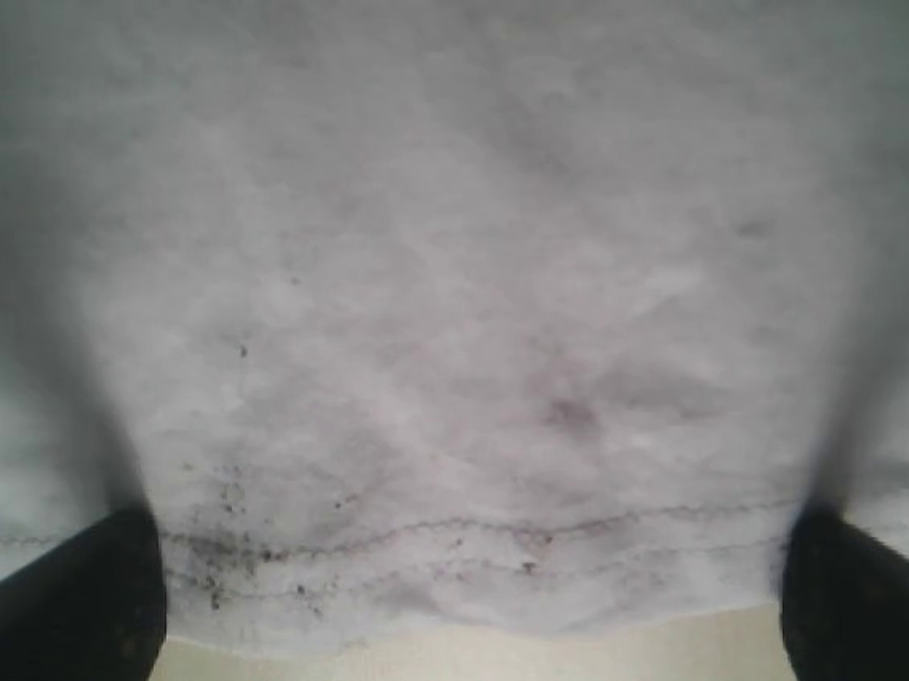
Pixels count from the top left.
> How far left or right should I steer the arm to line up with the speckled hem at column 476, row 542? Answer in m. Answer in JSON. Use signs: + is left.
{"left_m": 0.001}
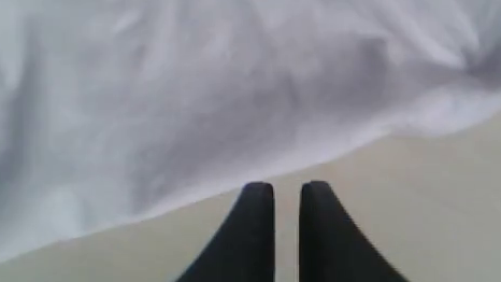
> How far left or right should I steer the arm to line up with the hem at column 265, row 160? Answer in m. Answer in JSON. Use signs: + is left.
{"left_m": 0.008}
